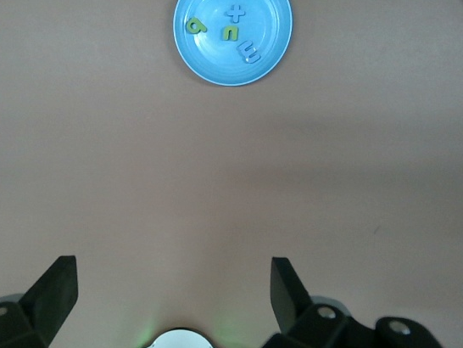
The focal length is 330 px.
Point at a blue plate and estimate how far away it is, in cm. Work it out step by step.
Pixel: (231, 20)
Opposite edges: (173, 23), (292, 23)
Span in the image = 292 - 173 = 119 px
True span ≈ 19.9 cm
Distance = focal length · true span / span in the image = 330 · 19.9 / 119 = 55.2 cm
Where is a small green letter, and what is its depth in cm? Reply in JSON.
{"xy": [194, 25], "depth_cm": 56.7}
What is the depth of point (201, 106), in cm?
60.7
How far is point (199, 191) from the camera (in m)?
0.643
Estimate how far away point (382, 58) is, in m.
0.574
